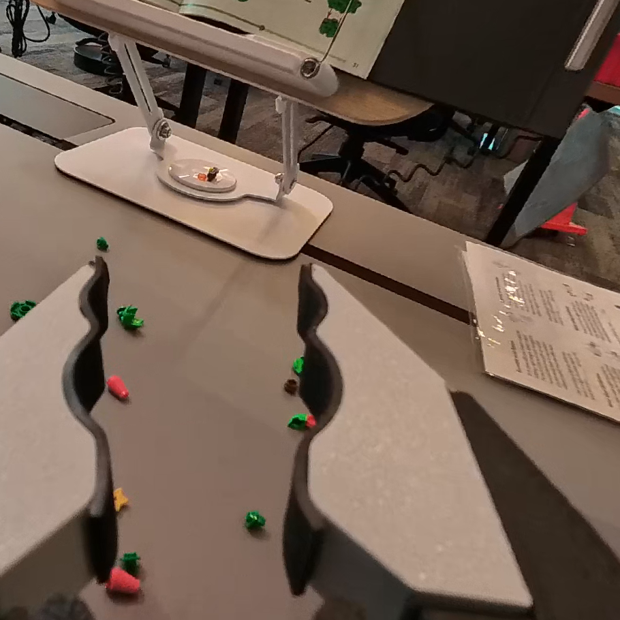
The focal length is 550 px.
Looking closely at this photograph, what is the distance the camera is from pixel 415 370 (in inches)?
3.99

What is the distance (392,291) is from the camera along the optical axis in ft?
1.449

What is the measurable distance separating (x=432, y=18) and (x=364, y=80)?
0.047 meters

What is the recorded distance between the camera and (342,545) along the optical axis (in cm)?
7.0

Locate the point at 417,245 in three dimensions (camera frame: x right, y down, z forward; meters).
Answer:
(0.091, -0.059, 0.530)

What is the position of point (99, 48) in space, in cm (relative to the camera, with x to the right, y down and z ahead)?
(-125.4, -154.7, 306.5)

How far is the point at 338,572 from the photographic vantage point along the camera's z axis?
7.2 centimetres

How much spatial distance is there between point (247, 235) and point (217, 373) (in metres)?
0.164

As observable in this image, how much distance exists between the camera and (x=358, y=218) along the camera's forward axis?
21.38 inches

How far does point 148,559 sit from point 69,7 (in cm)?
36.4

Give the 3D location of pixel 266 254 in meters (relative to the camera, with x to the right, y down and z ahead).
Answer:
(-0.037, -0.042, 0.418)

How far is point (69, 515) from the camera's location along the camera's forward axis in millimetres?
65

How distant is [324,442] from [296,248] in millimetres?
366

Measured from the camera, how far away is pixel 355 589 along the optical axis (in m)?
0.071

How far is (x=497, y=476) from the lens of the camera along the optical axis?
8.2 cm

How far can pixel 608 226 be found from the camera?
3.342m
